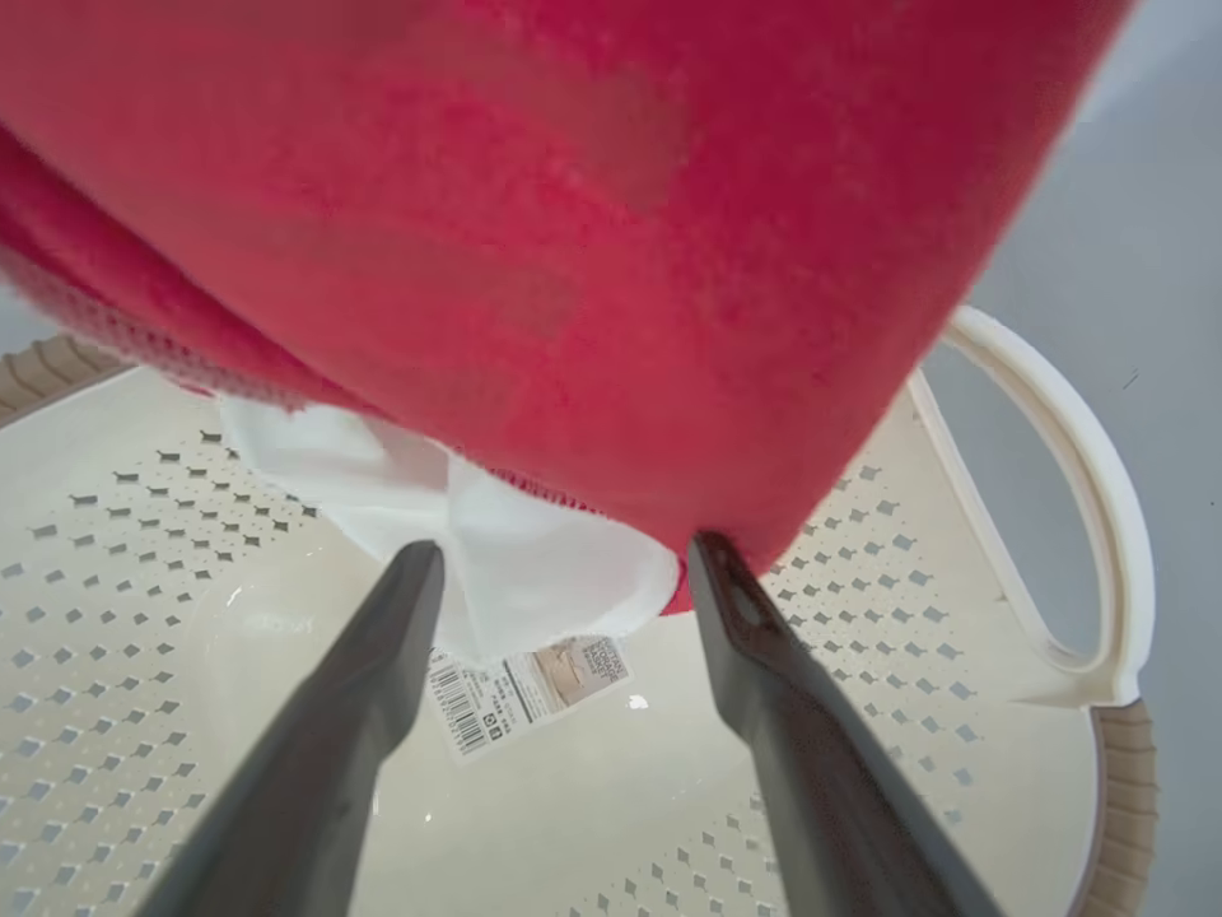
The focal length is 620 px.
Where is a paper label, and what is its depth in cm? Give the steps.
Location: (523, 693)
Endpoints: (442, 711), (616, 644)
Span in the image = √((616 - 442)² + (711 - 644)²) = 186 px
Actual span ≈ 7.0 cm
Depth = focal length × actual span / span in the image = 620 × 7.0 / 186 = 23.3 cm
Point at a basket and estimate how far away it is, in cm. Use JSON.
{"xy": [28, 611], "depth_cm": 16.1}
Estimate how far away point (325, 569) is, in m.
0.233
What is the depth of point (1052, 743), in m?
0.146
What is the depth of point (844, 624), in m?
0.206
